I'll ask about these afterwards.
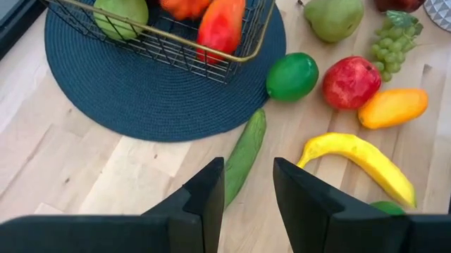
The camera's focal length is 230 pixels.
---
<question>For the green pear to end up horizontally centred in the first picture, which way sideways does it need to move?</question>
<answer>left</answer>
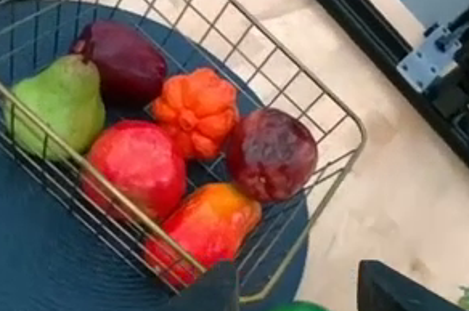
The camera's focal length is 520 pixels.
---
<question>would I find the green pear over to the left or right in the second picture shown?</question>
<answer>left</answer>
